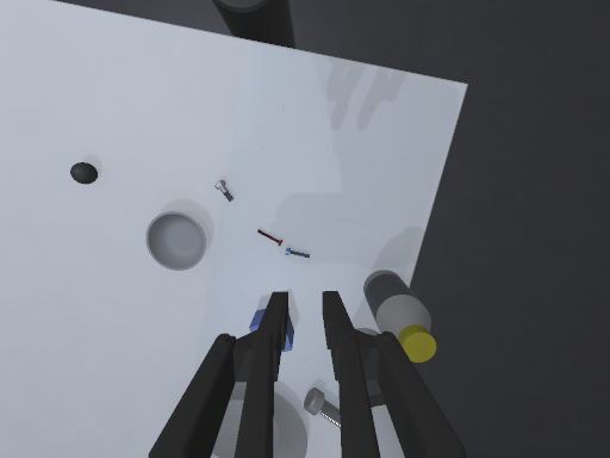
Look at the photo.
**Question:** Depth ordering question: the surface at (118, 391) in front of the ball located at (83, 173) relative to the camera?
**Answer:** nope

**Question:** Depth ordering question: the bolt located at (297, 253) in front of the bottle located at (400, 314) relative to the camera?
**Answer:** nope

**Question:** Depth ordering question: the bowl located at (175, 241) in front of the surface at (530, 381) relative to the camera?
**Answer:** yep

**Question:** Depth ordering question: the surface at (18, 358) in front of the surface at (573, 353) relative to the camera?
**Answer:** yep

